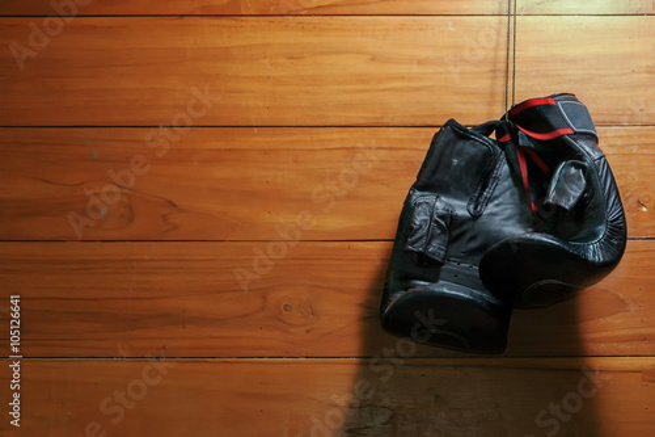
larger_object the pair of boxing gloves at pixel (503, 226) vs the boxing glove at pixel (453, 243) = pair of boxing gloves
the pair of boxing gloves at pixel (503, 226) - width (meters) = 0.25
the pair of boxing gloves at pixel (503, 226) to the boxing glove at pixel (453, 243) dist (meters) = 0.07
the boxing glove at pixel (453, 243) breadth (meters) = 0.16
